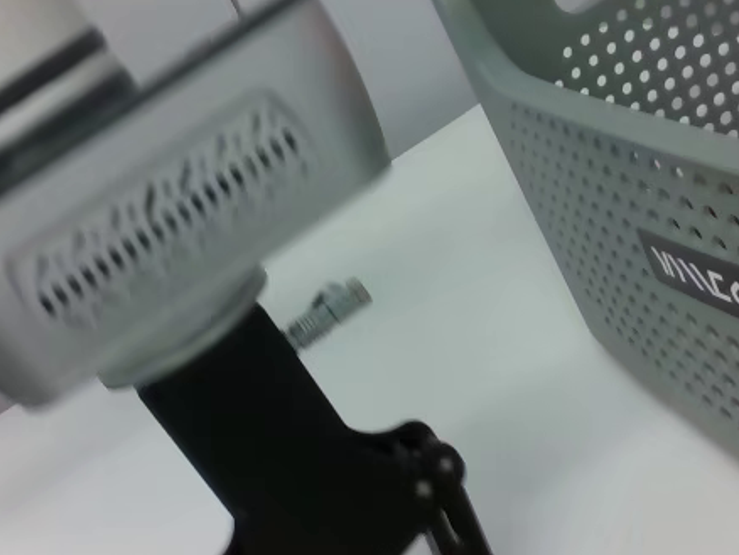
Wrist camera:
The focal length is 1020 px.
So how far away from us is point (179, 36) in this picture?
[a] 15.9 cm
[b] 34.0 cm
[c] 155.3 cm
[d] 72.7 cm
[d]
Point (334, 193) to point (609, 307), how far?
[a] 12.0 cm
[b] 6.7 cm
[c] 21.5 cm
[c]
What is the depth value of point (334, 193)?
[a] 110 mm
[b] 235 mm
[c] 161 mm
[b]
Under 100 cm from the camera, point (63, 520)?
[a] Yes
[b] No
[a]
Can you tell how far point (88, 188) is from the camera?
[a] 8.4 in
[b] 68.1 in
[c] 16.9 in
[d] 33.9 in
[a]
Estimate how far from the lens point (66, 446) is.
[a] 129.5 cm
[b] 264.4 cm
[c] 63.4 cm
[c]
